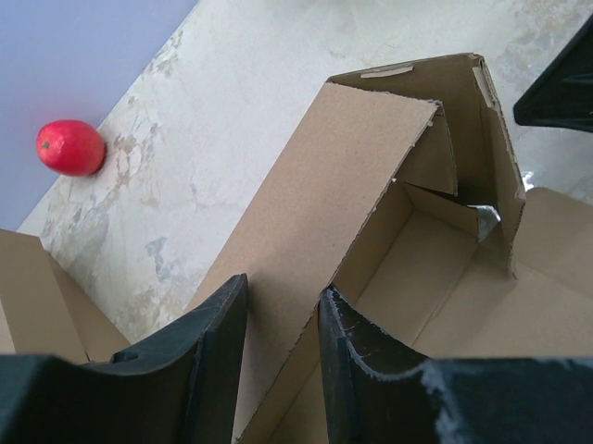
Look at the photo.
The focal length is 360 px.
camera-to-spot at pixel column 106, row 276 distance (centimetres) = 45.2
camera range to the spot at pixel column 69, row 355 (centimetres) = 33.0
distance from the spot at pixel column 144, row 354 to the spot at pixel column 2, row 290 (centimetres) = 35.8
shallower of the spot at pixel column 239, row 316 and the spot at pixel column 301, row 54 = spot at pixel column 239, row 316
depth reading for the spot at pixel column 284, row 346 (centimetres) = 13.5
camera-to-spot at pixel column 2, row 290 distance (centimetres) = 33.1
range to the spot at pixel column 144, row 354 (centimetres) = 7.3
